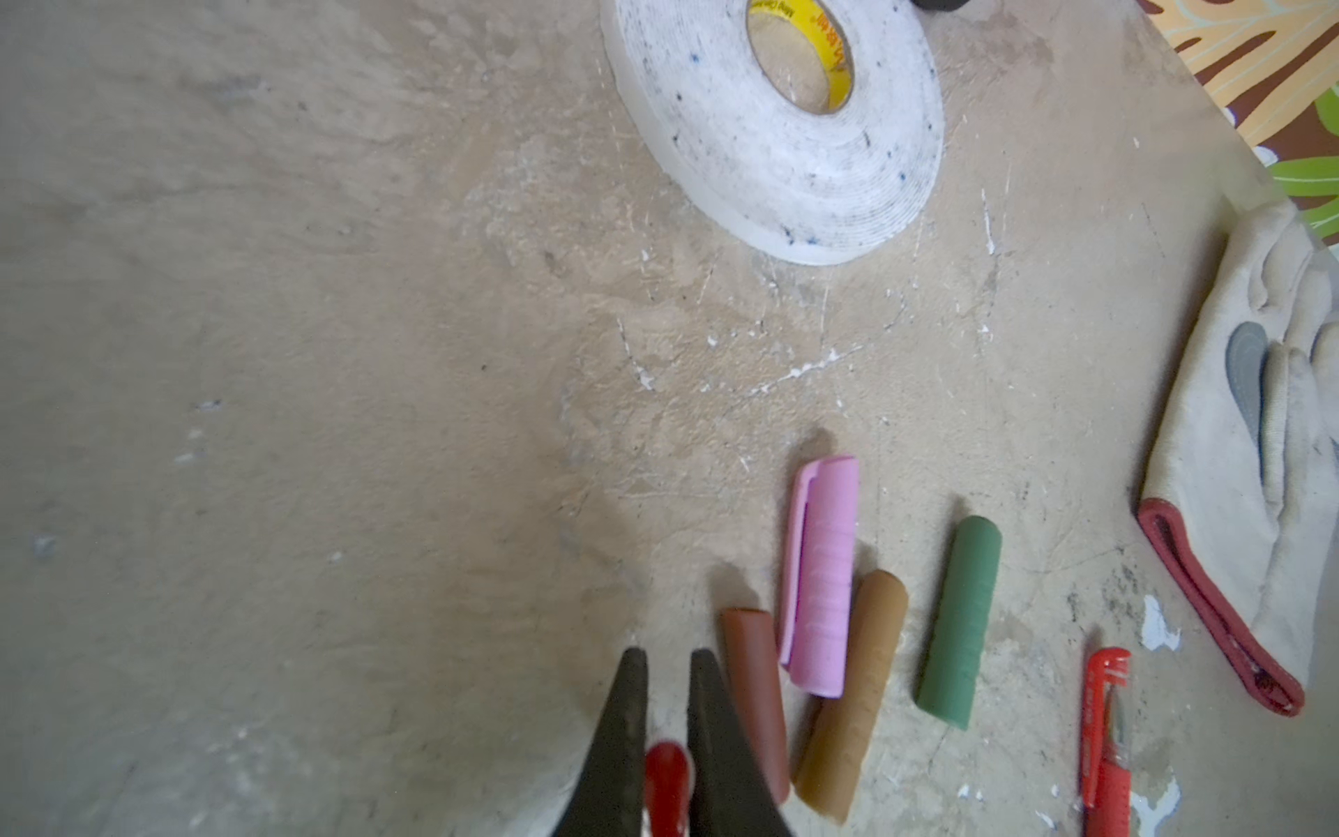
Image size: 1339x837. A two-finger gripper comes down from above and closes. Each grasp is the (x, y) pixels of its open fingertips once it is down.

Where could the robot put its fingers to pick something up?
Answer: [[907, 773], [986, 481]]

